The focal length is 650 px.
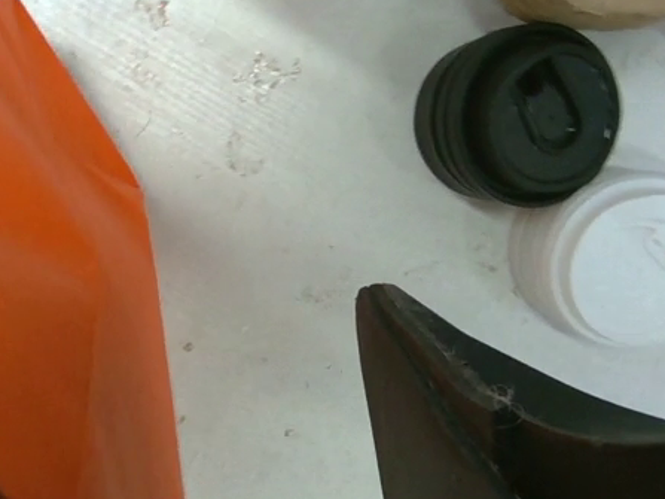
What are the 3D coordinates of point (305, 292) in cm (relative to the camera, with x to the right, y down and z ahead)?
(-1.7, 2.4, 37.3)

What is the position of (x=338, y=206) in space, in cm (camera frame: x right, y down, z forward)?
(0.2, -2.5, 36.8)

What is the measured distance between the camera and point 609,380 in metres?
0.412

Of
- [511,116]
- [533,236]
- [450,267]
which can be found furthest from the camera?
[450,267]

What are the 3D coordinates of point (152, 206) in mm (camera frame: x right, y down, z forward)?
(-101, -24, 351)

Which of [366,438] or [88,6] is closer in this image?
[88,6]

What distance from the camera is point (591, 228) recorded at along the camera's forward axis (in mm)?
326

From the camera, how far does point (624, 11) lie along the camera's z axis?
0.290 metres

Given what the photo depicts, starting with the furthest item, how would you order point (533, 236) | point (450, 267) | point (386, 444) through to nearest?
1. point (450, 267)
2. point (533, 236)
3. point (386, 444)

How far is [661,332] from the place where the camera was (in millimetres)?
345

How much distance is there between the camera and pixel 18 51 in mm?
296

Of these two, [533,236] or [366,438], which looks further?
[366,438]

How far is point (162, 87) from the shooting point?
34.2 cm

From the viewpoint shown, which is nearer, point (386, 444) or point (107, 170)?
point (386, 444)

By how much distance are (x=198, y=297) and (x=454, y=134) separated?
16.4 centimetres

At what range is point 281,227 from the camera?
1.197 feet

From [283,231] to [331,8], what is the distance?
0.127 m

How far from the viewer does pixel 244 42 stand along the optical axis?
13.63 inches

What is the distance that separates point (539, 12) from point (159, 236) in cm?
22.5

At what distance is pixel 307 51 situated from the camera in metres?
0.353

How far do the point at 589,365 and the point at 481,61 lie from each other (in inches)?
7.97

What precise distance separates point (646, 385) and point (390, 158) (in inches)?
8.17

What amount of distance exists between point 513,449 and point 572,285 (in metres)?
0.284
